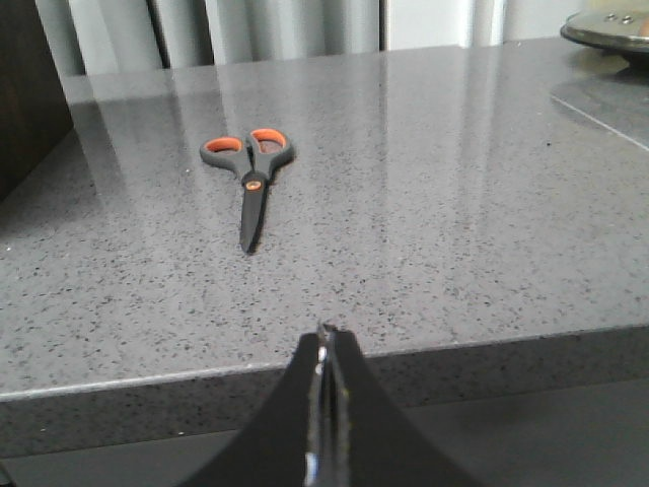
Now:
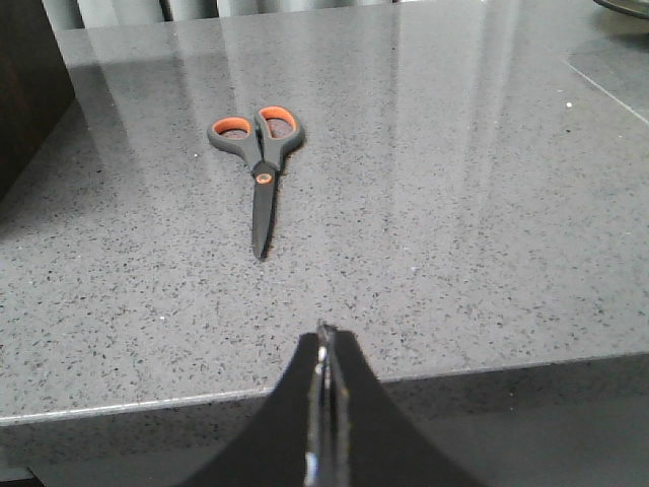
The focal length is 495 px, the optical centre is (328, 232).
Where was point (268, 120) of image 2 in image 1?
[259, 141]
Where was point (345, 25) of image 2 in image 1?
[334, 68]
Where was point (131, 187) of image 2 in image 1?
[123, 197]
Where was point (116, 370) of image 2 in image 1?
[98, 351]
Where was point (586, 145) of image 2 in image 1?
[566, 155]
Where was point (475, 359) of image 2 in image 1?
[462, 334]
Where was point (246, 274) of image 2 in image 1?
[234, 266]
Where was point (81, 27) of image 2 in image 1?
[83, 74]
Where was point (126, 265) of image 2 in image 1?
[113, 261]
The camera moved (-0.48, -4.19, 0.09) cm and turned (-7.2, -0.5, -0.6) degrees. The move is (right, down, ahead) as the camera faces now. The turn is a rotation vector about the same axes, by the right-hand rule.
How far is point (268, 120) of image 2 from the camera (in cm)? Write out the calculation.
Match in image 1: (259, 141)
Lens distortion: small
With the camera's turn undone = (259, 141) rotated by (7.2, 0.5, 0.6) degrees = (263, 74)
Disparity in y = 74 - 120 = -46 px
Pixels from centre = 74 - 232 = -158 px
Depth = (focal length * move down - pixels from centre * move ahead) / disparity = (495 * (-4.19) - (-158) * 0.09) / (-46) = (-2074.05 - (-14.22)) / (-46) = -2059.83 / (-46) = 44.8 cm
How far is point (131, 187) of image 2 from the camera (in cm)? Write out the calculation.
Match in image 1: (123, 197)
Lens distortion: small
With the camera's turn undone = (123, 197) rotated by (7.2, 0.5, 0.6) degrees = (125, 132)
Disparity in y = 132 - 187 = -55 px
Pixels from centre = 132 - 232 = -100 px
Depth = (focal length * move down - pixels from centre * move ahead) / disparity = (495 * (-4.19) - (-100) * 0.09) / (-55) = (-2074.05 - (-9)) / (-55) = -2065.05 / (-55) = 37.5 cm
